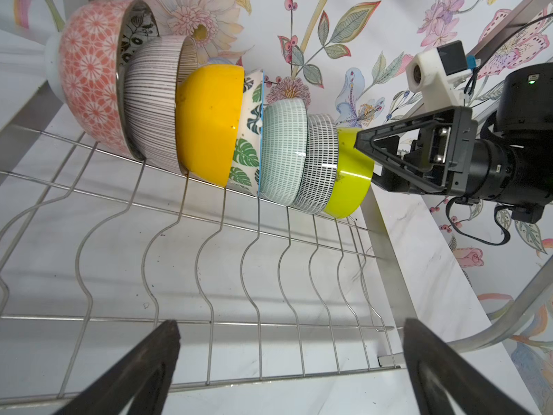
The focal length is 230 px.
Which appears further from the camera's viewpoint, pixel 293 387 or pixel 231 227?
pixel 231 227

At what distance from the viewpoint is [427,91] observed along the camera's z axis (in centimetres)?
23.0

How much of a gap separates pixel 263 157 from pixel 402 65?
385mm

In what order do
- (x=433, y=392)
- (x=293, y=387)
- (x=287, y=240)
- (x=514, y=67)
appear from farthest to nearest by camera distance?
(x=514, y=67) > (x=287, y=240) > (x=293, y=387) > (x=433, y=392)

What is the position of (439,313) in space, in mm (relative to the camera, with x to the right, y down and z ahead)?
(278, 169, 379)

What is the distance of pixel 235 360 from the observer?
20.9 centimetres

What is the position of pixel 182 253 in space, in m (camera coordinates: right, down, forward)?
(-0.090, 0.041, 0.233)

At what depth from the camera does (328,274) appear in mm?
302

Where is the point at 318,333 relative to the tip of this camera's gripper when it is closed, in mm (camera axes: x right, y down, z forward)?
(40, 82, 162)

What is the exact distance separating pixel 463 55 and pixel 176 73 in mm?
257

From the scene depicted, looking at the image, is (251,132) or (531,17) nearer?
(251,132)

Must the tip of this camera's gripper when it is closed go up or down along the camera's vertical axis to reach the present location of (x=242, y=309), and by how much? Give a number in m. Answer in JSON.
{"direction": "down", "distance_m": 0.044}

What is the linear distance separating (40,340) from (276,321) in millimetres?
175

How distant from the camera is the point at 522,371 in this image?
1.458 feet

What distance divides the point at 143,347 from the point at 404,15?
50.4 centimetres

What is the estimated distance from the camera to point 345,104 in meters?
0.478

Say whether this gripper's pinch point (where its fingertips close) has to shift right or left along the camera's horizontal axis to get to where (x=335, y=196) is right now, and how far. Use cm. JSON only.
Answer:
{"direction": "right", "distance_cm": 5.5}

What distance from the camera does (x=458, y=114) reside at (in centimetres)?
16.9

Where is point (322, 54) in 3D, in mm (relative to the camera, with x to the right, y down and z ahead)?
(80, -246, 389)

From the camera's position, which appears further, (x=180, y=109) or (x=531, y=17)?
(x=531, y=17)

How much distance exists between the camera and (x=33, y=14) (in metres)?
0.298

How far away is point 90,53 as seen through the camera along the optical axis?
0.155 metres

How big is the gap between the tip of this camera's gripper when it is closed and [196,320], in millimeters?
144

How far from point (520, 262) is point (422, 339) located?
610 mm

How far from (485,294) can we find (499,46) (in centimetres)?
49.3

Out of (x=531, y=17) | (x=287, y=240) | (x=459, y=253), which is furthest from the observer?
(x=459, y=253)

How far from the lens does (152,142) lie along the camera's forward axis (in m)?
0.191
